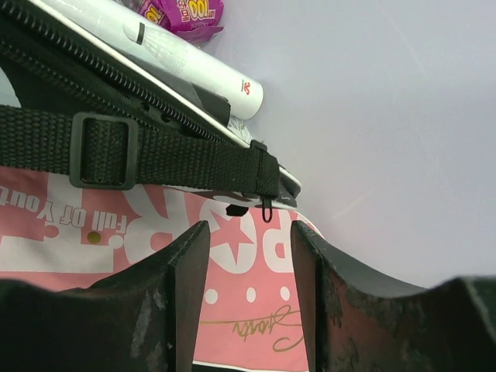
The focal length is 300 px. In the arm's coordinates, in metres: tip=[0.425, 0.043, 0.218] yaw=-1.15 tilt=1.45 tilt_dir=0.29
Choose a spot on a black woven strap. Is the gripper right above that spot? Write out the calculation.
Black woven strap: at (35, 137)
Where the gripper would land: (98, 285)
Error right in the image ≈ -0.093 m
Error up in the image ≈ 0.001 m
Image right, in the arm's axes = (cos(yaw), sin(yaw)) = (cos(-1.15), sin(-1.15)) = (0.408, -0.913)
Image up, in the arm's axes = (-sin(yaw), cos(yaw)) = (0.913, 0.408)
Move = error right * image right + error up * image up = -0.093 * (0.408, -0.913) + 0.001 * (0.913, 0.408) = (-0.037, 0.085) m
New position = tip + move = (0.425, 0.043) + (-0.037, 0.085) = (0.388, 0.128) m
Length of the move = sqrt((-0.037)^2 + 0.085^2) = 0.093 m
Lined up (within 0.02 m)? 0.093 >= 0.02, so no
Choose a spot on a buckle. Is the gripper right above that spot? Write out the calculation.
Buckle: at (80, 118)
Where the gripper would land: (98, 285)
Error right in the image ≈ -0.085 m
Error up in the image ≈ 0.008 m
Image right, in the arm's axes = (cos(yaw), sin(yaw)) = (cos(-1.15), sin(-1.15)) = (0.408, -0.913)
Image up, in the arm's axes = (-sin(yaw), cos(yaw)) = (0.913, 0.408)
Move = error right * image right + error up * image up = -0.085 * (0.408, -0.913) + 0.008 * (0.913, 0.408) = (-0.027, 0.081) m
New position = tip + move = (0.425, 0.043) + (-0.027, 0.081) = (0.398, 0.124) m
Length of the move = sqrt((-0.027)^2 + 0.081^2) = 0.085 m
Lined up (within 0.02 m)? 0.085 >= 0.02, so no
